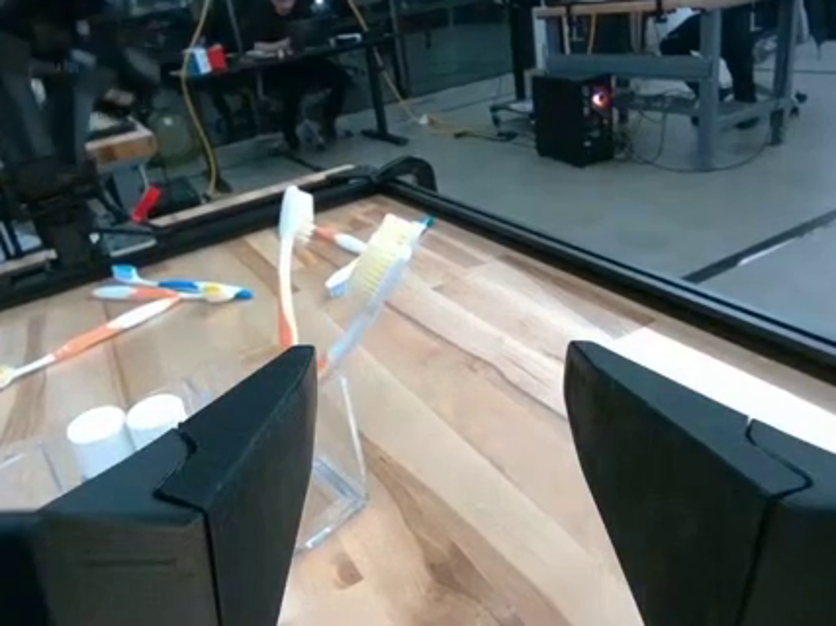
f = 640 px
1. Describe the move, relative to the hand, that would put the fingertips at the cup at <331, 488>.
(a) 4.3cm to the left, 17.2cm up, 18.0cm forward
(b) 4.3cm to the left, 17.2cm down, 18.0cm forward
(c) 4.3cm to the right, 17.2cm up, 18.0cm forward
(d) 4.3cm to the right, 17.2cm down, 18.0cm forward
(b)
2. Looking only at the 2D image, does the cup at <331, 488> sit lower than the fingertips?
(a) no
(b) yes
(b)
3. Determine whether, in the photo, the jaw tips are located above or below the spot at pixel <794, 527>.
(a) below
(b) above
(b)
